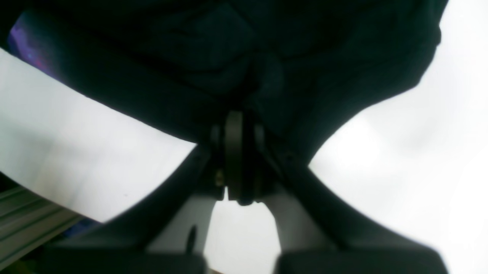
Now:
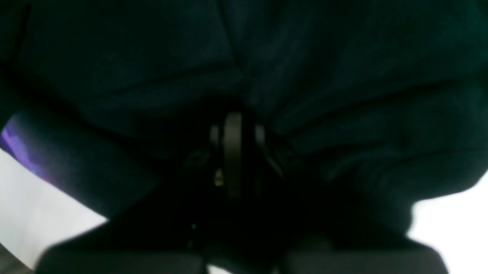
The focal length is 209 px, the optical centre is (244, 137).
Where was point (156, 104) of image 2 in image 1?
[184, 23]
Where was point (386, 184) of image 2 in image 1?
[372, 90]
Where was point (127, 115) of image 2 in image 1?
[158, 34]
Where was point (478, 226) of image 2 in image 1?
[447, 133]
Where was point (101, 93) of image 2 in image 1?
[136, 14]
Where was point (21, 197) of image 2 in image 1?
[51, 119]
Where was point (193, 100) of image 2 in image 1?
[217, 20]
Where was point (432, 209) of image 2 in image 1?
[410, 117]
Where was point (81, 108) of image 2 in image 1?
[118, 28]
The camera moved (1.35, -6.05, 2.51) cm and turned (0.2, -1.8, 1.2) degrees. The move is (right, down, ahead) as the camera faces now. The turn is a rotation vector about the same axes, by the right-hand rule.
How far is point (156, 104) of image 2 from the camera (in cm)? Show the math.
Match in image 1: (184, 23)
Lens distortion: small
With the camera's turn undone = (184, 23) rotated by (-0.2, 1.8, -1.2) degrees = (189, 26)
Disparity in y = 26 - 104 = -78 px
Pixels from centre = 26 - 137 = -111 px
Depth = (focal length * move down - pixels from centre * move ahead) / disparity = (209 * (-6.05) - (-111) * 2.51) / (-78) = (-1264.45 - (-278.61)) / (-78) = -985.84 / (-78) = 12.6 cm
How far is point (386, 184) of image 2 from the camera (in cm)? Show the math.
Match in image 1: (372, 90)
Lens distortion: small
With the camera's turn undone = (372, 90) rotated by (-0.2, 1.8, -1.2) degrees = (380, 87)
Disparity in y = 87 - 184 = -97 px
Pixels from centre = 87 - 137 = -50 px
Depth = (focal length * move down - pixels from centre * move ahead) / disparity = (209 * (-6.05) - (-50) * 2.51) / (-97) = (-1264.45 - (-125.5)) / (-97) = -1138.95 / (-97) = 11.7 cm
